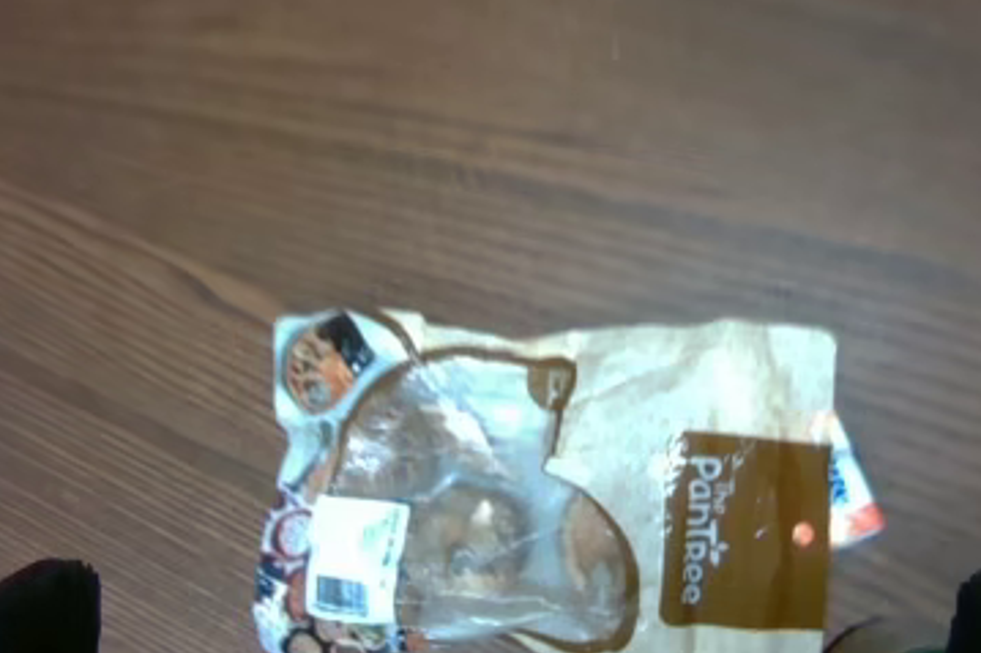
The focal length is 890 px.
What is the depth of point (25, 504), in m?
0.397
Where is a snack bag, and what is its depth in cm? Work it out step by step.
Location: (553, 490)
Endpoints: (280, 498), (830, 541)
Size in pixels = sqrt((830 - 280)^2 + (541 - 498)^2) = 552 px
True size ≈ 21.5 cm
Distance = focal length * true size / size in pixels = 890 * 21.5 / 552 = 34.7 cm
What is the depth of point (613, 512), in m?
0.328
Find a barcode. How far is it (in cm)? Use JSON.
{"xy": [340, 594], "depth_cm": 34.6}
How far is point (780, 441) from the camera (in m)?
0.332
